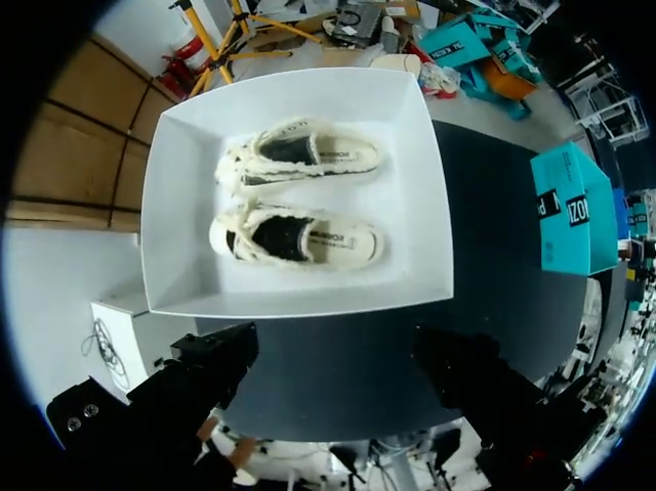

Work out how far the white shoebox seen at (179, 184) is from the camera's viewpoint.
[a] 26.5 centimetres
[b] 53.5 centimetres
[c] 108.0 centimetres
a
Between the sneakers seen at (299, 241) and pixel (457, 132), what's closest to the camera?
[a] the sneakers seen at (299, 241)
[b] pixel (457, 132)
a
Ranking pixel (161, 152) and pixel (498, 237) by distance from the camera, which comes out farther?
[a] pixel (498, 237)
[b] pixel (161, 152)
a
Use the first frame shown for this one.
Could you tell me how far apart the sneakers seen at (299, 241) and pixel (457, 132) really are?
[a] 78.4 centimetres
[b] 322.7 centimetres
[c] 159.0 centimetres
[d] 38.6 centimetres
d
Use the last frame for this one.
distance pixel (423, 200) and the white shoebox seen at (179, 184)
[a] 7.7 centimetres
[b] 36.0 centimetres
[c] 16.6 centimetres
b
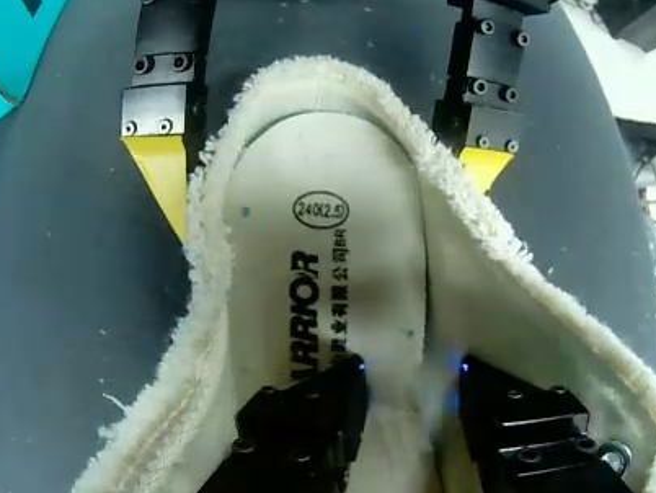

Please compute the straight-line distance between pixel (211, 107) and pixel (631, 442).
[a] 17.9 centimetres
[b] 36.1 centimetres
a
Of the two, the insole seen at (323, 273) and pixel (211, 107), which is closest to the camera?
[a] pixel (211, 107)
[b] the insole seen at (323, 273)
b
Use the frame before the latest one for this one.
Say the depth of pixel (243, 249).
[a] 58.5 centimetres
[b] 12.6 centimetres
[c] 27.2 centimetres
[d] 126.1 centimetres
c
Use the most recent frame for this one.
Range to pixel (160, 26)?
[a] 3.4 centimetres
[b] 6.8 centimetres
b
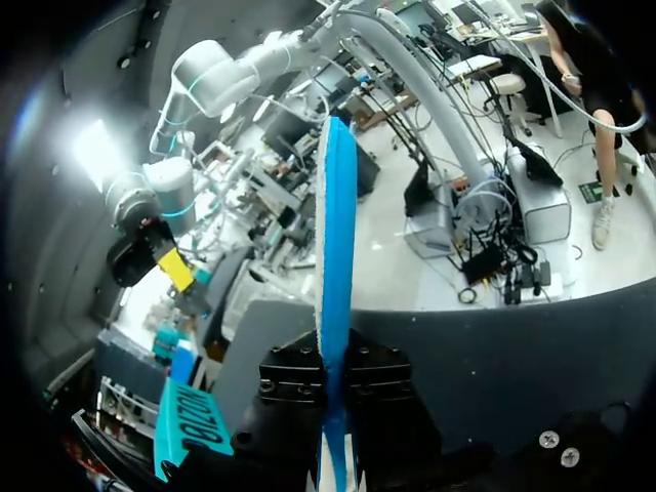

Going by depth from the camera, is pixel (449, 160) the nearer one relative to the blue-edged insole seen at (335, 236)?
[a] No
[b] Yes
a
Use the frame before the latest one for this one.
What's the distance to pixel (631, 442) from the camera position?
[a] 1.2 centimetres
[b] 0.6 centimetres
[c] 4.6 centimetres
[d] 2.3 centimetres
c
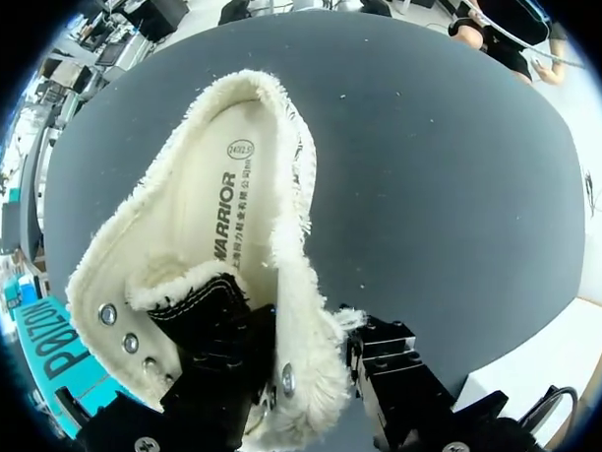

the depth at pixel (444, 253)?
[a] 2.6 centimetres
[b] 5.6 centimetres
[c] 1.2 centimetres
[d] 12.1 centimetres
d
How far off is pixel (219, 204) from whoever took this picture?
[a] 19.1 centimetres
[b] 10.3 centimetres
b
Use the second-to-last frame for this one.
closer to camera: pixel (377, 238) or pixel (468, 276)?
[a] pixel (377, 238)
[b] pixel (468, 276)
b
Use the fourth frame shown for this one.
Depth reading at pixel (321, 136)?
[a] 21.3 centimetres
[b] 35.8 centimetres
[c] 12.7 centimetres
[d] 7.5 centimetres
c
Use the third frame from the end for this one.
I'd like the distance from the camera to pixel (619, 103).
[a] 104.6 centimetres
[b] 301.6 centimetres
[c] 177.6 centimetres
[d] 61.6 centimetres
a
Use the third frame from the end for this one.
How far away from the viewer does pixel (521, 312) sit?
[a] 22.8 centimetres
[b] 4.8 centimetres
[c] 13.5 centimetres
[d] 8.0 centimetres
d
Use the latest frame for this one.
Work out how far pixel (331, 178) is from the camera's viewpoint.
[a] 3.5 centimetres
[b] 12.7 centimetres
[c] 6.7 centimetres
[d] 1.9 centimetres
b
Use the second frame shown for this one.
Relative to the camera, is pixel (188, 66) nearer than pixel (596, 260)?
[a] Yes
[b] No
a
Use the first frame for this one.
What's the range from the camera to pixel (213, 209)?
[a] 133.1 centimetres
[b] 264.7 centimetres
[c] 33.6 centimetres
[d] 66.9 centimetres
c
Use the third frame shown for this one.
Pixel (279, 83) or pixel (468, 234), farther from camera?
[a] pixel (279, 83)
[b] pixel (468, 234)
a
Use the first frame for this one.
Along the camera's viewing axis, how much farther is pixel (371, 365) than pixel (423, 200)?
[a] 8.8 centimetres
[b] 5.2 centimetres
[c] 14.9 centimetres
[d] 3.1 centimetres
a
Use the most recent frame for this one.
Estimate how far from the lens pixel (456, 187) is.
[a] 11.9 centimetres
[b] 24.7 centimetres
a
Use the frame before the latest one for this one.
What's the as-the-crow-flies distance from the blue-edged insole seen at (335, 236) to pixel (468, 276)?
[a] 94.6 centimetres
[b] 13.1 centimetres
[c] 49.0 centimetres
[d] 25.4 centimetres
a
